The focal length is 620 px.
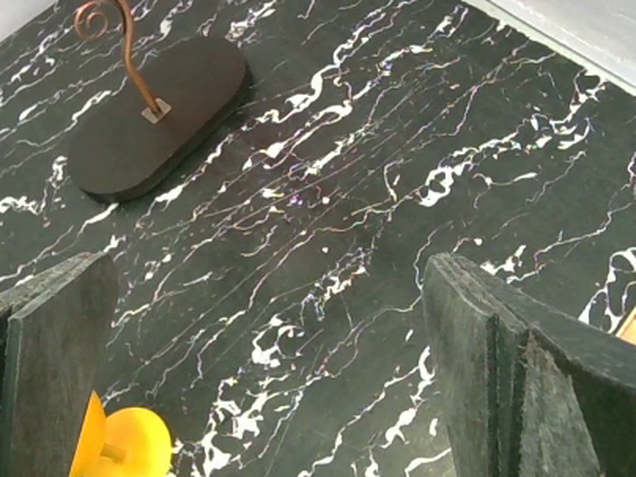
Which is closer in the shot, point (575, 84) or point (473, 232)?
point (473, 232)

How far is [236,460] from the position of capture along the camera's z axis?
46.9 centimetres

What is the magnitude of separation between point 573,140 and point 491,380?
18.61 inches

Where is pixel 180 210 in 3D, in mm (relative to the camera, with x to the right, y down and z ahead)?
(-131, -27, 585)

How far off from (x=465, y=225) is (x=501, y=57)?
0.606ft

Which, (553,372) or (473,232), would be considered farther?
(473,232)

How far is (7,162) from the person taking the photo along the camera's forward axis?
0.67 m

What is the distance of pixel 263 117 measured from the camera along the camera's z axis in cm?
61.5

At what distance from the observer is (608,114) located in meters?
0.53

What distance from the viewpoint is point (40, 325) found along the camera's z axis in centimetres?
10.8

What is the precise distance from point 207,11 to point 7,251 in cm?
34.7

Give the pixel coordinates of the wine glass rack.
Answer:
(162, 112)

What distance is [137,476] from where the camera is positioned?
1.559 ft

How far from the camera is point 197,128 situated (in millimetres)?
600

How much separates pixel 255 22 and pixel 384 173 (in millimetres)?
259

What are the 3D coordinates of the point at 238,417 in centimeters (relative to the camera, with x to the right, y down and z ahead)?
(-6.1, 13.7, 48.3)

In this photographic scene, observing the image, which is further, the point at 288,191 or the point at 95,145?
the point at 95,145

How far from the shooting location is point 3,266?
0.60 meters
